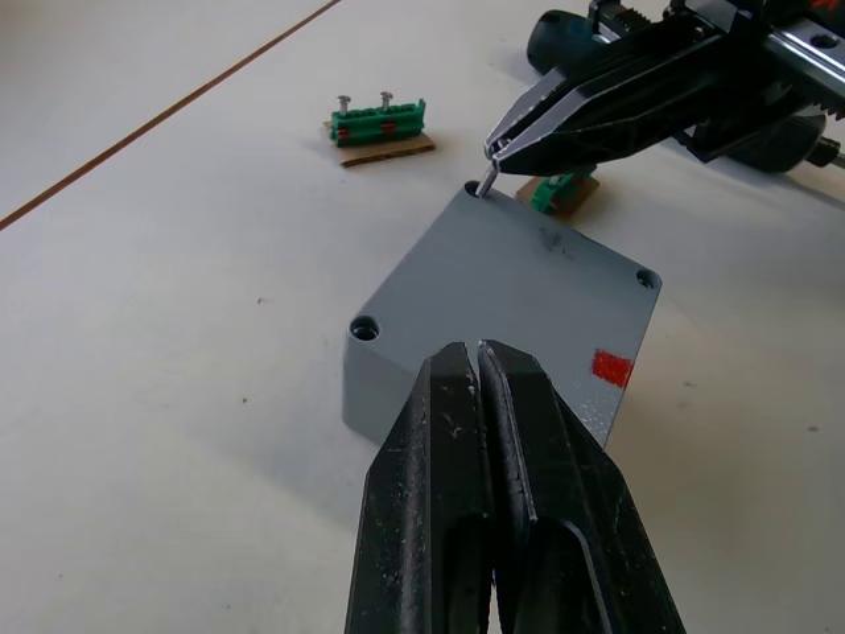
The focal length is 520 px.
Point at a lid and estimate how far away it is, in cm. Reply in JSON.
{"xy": [530, 299], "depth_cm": 15.0}
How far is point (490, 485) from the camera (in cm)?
6.2
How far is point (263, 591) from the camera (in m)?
0.145
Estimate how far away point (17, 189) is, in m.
0.207
